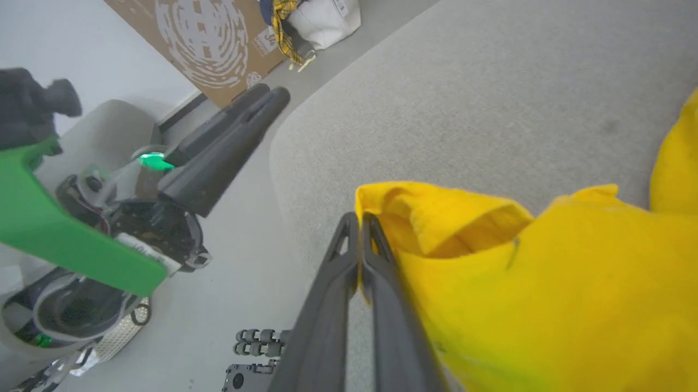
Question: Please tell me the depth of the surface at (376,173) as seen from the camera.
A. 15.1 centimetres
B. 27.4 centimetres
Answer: B

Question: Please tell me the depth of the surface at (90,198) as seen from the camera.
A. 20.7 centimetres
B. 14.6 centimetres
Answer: B

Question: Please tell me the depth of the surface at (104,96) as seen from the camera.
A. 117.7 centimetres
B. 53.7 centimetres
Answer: A

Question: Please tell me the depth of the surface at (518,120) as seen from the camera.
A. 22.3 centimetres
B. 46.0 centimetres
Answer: A

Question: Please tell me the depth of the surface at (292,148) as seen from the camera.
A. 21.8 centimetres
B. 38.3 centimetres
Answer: B

